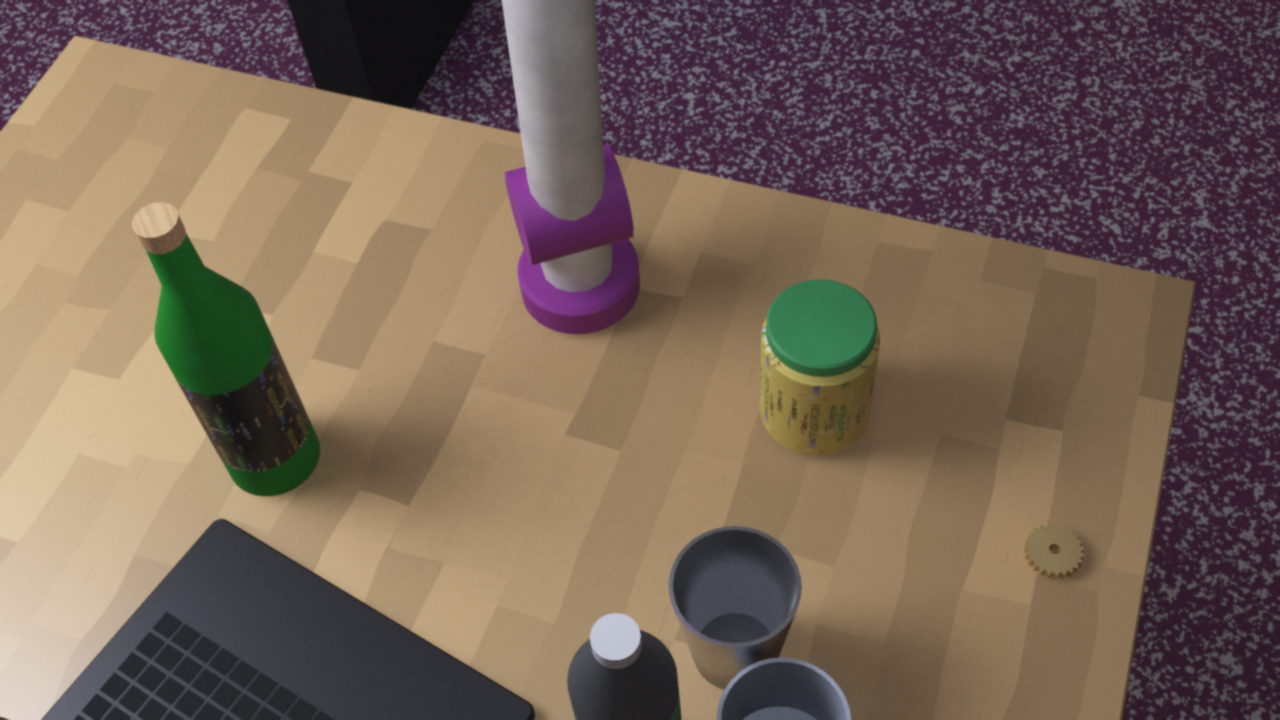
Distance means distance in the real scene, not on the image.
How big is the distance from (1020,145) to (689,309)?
1.141m

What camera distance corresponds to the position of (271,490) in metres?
1.188

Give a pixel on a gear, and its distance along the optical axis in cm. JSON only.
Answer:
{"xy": [1049, 560], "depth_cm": 111.6}

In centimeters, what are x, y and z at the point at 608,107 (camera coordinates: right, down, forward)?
(-5.0, -39.8, 234.0)

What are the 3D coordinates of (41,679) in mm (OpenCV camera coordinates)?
(-450, 240, 1116)

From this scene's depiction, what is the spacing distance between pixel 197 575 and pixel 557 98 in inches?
18.28

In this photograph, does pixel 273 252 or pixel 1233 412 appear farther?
pixel 1233 412

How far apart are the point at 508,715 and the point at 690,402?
303 millimetres

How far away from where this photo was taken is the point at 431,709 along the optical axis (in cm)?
107.3

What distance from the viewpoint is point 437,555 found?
115.7cm

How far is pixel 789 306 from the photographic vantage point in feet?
3.669

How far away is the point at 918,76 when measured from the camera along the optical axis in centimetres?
234.1

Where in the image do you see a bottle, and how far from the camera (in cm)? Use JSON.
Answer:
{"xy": [623, 674], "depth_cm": 89.3}

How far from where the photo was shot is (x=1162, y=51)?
2342 mm

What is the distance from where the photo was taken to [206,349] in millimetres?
1036

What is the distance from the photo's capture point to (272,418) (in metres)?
1.121

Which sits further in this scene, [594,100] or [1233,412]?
[1233,412]

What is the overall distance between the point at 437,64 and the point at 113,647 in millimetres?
1478

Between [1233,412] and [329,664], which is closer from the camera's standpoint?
[329,664]
